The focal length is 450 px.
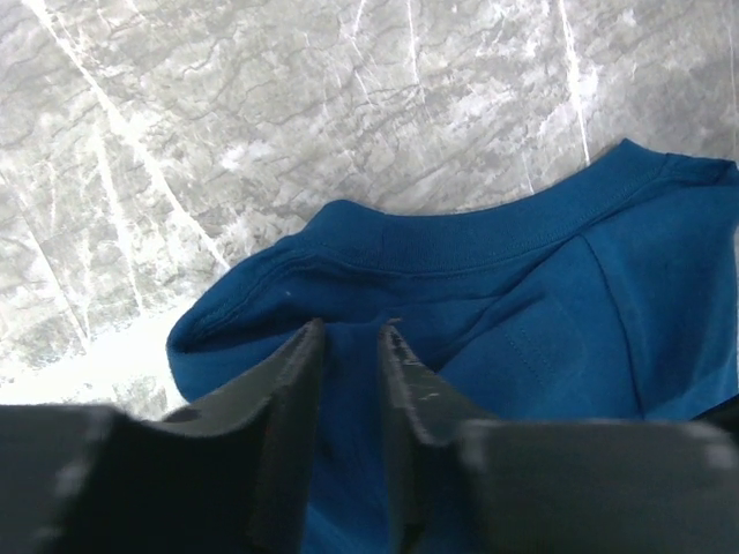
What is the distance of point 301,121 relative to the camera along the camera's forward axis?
0.582 feet

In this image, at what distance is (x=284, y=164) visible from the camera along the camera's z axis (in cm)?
17.6

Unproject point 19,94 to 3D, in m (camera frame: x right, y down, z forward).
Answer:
(-0.121, -0.064, 0.155)

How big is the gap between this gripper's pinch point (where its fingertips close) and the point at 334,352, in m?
0.018

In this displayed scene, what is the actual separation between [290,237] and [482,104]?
103mm

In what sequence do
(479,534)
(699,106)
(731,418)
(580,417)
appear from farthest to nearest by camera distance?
(699,106) > (580,417) > (731,418) > (479,534)

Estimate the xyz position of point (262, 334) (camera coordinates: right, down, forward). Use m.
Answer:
(-0.038, 0.020, 0.166)

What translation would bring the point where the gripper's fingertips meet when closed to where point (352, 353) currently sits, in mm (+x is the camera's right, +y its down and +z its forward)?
(0, 9, 17)

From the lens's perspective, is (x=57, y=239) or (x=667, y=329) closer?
(x=57, y=239)

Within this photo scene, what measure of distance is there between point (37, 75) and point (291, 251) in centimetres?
10.7

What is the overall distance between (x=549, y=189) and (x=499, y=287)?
0.051 metres

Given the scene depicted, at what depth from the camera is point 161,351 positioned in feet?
0.541

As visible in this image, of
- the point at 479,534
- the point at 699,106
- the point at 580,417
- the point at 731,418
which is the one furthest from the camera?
the point at 699,106

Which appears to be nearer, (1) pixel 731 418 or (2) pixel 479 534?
(2) pixel 479 534

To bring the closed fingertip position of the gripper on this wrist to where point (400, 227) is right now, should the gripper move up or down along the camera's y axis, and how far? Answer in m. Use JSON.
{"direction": "up", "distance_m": 0.039}

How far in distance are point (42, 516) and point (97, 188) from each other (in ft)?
0.518

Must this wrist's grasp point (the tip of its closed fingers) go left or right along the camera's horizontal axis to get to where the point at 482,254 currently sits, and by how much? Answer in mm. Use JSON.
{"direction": "right", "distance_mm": 54}

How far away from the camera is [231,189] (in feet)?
0.561

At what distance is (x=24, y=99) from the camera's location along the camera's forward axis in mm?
155

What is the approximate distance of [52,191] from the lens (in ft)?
0.515

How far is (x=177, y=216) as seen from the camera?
0.546 feet

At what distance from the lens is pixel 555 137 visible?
0.669 ft

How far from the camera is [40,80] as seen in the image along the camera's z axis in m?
0.156

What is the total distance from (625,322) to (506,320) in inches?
2.34

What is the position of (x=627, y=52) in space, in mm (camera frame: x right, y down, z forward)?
(124, -109, 214)

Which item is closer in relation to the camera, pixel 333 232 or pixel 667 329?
pixel 333 232

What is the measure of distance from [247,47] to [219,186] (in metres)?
0.055
